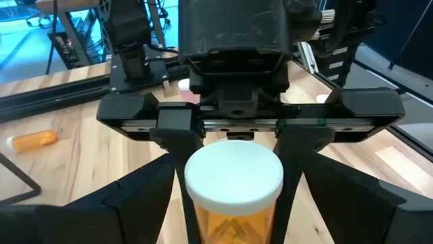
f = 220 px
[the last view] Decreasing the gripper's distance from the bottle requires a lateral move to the left.
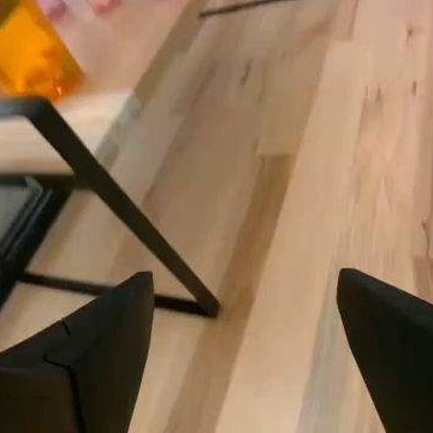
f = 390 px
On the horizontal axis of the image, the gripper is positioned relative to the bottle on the right.
